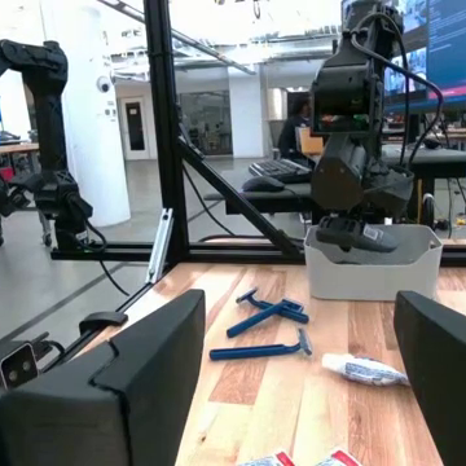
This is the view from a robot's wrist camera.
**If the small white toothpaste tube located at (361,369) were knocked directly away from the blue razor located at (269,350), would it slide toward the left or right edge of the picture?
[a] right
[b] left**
a

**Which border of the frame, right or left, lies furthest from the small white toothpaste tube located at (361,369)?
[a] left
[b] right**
a

